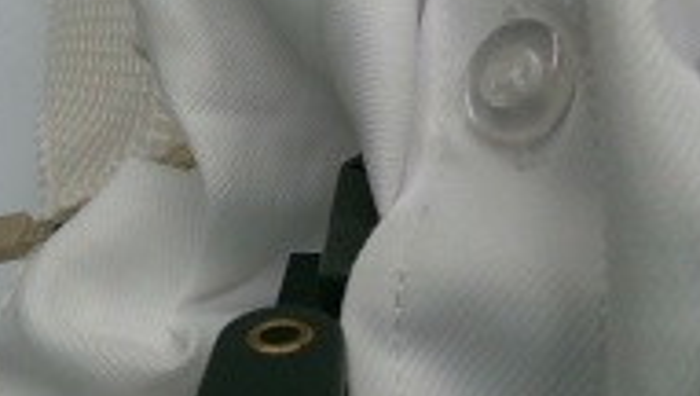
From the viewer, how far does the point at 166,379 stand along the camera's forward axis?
0.108 m

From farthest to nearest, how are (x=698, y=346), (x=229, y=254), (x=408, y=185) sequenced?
(x=229, y=254)
(x=408, y=185)
(x=698, y=346)

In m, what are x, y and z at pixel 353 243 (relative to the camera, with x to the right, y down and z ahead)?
(0.001, 0.005, 0.090)

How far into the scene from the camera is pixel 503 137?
8.4cm

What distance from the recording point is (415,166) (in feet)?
0.290

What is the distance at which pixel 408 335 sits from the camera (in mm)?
80

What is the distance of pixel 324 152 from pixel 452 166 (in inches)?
1.19

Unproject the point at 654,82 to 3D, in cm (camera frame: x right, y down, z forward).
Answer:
(2.7, -1.0, 6.8)

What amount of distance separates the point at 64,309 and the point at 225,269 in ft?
0.074

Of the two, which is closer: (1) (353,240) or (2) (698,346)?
(2) (698,346)

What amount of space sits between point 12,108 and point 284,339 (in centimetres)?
19.0

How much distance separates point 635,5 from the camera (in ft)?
0.227

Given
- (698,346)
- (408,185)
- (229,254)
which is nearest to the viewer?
(698,346)

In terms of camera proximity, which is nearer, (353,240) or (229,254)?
(353,240)

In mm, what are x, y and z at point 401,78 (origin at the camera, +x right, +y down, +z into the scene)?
(6, -14, 90)

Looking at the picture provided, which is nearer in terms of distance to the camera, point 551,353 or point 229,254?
point 551,353

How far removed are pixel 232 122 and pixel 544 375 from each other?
2.26 inches

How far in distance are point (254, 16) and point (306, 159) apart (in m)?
0.021

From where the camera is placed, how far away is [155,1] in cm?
11.4

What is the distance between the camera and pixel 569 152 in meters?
0.080

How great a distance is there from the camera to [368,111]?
0.296 ft

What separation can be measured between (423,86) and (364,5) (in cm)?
1.1

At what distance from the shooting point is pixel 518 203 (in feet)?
0.269
